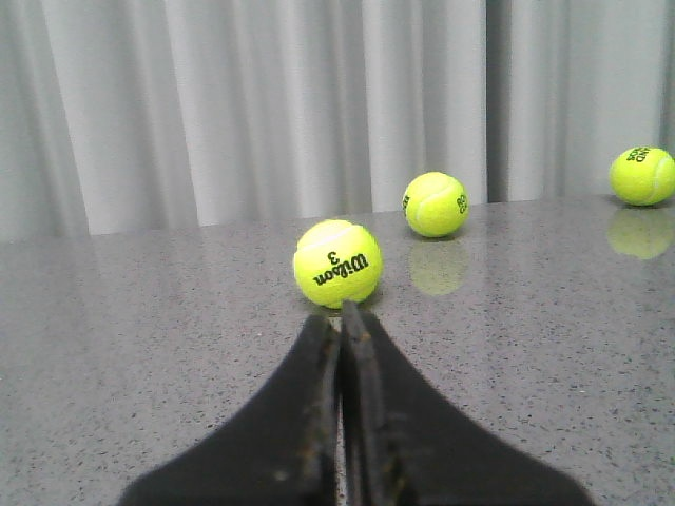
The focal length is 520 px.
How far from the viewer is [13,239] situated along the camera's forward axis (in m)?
0.687

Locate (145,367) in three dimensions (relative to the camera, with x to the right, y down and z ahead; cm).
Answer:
(-12.7, 9.0, 34.1)

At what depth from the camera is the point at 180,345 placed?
0.366m

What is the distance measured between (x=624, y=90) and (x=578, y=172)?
0.112m

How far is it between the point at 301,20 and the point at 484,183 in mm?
304

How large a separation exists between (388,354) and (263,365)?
0.248 metres

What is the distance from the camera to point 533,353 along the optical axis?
0.315 meters

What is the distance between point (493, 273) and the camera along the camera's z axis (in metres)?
0.442

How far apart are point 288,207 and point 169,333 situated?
12.72 inches

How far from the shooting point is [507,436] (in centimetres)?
24.8

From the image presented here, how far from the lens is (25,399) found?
12.50 inches

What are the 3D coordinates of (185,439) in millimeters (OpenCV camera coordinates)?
(-79, 108, 267)

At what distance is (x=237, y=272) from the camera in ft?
1.641

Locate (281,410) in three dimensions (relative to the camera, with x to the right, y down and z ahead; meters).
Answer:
(-0.008, 0.027, 0.076)

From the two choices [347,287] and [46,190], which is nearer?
[347,287]

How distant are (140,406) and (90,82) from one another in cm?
47.0

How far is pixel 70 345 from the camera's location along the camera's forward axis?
0.383 m

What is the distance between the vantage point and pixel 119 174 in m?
0.666

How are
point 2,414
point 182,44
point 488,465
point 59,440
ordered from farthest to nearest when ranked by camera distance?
1. point 182,44
2. point 2,414
3. point 59,440
4. point 488,465

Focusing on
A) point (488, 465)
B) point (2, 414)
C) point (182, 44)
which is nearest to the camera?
point (488, 465)

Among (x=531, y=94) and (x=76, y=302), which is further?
(x=531, y=94)

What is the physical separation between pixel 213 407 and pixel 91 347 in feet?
0.455
